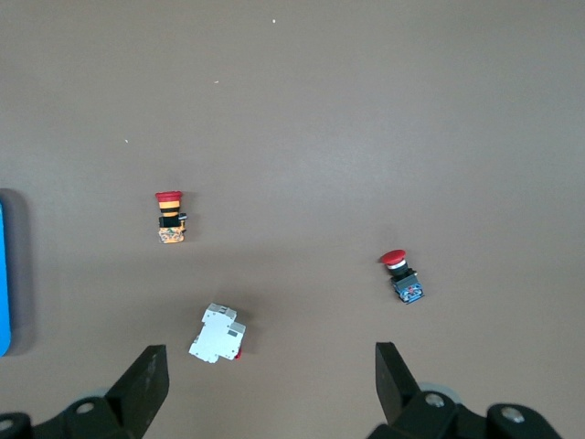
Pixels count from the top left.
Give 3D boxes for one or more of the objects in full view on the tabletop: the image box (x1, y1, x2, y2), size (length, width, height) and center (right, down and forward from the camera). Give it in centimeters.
red emergency stop button: [380, 250, 406, 265]; [3.7, 1.7, 3.2]; [15.5, 5.7, 54.5] cm

